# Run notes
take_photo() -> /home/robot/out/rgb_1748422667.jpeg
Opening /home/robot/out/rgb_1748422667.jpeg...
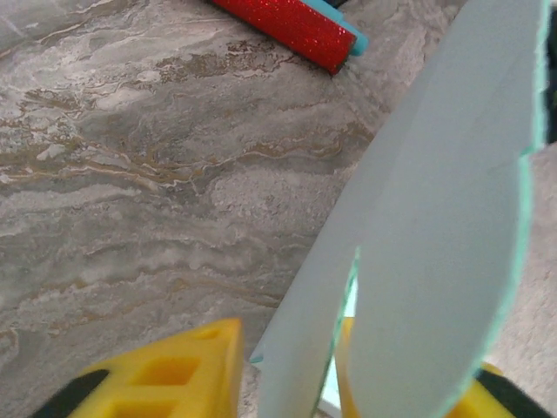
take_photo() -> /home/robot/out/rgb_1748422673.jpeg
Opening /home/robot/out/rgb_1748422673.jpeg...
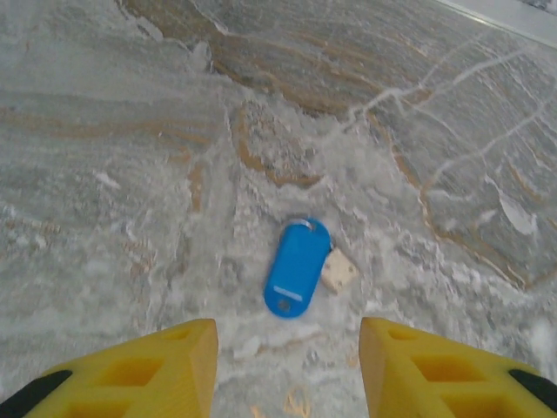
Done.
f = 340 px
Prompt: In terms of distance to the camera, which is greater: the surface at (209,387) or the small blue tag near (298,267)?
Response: the small blue tag near (298,267)

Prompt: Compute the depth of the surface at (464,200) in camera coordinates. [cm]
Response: 18.5cm

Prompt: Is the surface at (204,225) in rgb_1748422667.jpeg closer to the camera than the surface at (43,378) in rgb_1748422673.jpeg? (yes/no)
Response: no

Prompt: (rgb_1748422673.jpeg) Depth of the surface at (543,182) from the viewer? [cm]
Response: 19.4cm

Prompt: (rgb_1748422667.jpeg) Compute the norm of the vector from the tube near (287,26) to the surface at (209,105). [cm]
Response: 11.3cm

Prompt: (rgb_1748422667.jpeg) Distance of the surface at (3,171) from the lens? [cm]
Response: 19.4cm

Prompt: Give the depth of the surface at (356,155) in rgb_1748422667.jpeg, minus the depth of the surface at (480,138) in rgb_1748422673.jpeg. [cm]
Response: 10.5cm

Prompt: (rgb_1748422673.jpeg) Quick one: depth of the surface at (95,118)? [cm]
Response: 15.5cm

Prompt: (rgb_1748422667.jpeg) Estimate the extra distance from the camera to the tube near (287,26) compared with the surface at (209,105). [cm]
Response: 4.1cm

